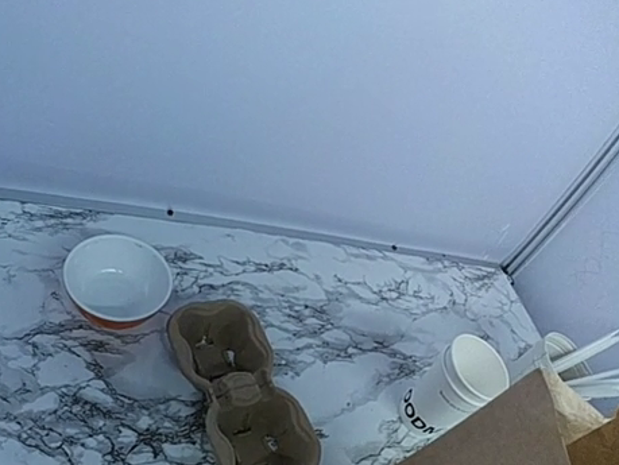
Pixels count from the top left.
Estimate how far from the lens the spot at (54, 316) is. (Unit: millimeters)
Approximately 431 millimeters.
Please report the distance between the lens and the spot at (298, 383). (Unit: millimeters)
Approximately 512 millimeters.
Is the spot at (116, 383) nearer to the point the photo was taken from than the spot at (274, 119)?
Yes.
Taking the spot at (185, 22) as the reference, how far behind it is the spot at (596, 131) in depth, in millimeters?
Approximately 293 millimeters.
Give me the range from the camera to the spot at (82, 200). (Unit: millimeters)
Approximately 569 millimeters.
